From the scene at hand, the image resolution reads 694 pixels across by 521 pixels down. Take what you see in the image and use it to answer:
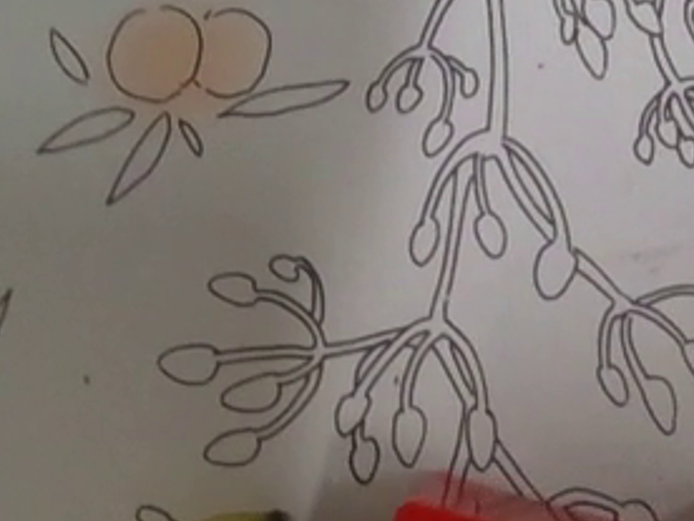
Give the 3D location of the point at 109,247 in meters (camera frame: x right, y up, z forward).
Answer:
(-0.024, 0.001, 0.106)

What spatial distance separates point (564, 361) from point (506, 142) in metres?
0.023

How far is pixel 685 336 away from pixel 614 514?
1.9cm

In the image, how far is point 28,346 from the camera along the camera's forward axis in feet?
0.348

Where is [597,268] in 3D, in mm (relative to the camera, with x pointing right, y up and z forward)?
(25, -1, 97)

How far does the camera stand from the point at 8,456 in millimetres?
105

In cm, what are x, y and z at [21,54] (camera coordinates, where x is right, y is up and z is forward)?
(-3.4, 2.2, 10.9)

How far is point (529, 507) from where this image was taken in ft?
0.297

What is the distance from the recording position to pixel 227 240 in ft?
0.340

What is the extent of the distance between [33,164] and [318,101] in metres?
0.030

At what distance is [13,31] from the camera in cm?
11.0

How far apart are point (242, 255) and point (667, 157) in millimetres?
45

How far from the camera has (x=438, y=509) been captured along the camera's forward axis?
3.09 inches

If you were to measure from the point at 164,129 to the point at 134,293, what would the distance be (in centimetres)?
1.7

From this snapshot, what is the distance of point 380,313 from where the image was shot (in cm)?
10.0

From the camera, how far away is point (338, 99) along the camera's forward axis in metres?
0.103

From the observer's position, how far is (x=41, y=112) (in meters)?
0.108

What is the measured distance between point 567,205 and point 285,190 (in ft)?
0.095
